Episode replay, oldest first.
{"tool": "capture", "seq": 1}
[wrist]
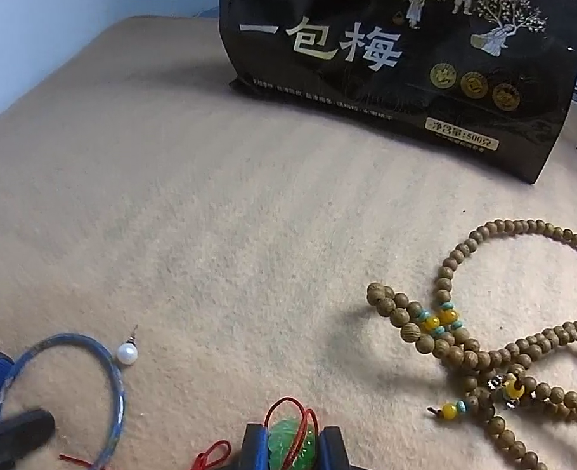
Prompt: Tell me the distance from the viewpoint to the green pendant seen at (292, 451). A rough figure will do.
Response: ~11 cm

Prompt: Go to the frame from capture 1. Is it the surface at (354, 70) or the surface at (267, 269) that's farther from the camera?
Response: the surface at (354, 70)

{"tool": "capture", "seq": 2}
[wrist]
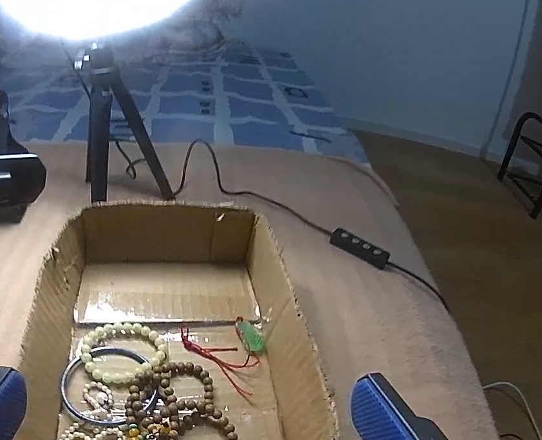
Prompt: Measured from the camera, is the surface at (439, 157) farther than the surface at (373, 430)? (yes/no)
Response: yes

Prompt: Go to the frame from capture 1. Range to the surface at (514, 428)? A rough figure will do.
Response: ~11 cm

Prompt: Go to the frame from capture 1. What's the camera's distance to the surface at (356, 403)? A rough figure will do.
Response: ~13 cm

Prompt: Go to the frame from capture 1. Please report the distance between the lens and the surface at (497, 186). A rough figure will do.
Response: ~21 cm

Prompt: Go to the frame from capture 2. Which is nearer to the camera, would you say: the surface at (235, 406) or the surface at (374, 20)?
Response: the surface at (235, 406)

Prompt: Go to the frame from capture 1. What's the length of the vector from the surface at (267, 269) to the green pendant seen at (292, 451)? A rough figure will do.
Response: ~8 cm

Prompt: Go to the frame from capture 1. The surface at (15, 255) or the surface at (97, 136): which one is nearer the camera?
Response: the surface at (15, 255)

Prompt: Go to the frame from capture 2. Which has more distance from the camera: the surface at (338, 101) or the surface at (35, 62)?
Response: the surface at (338, 101)

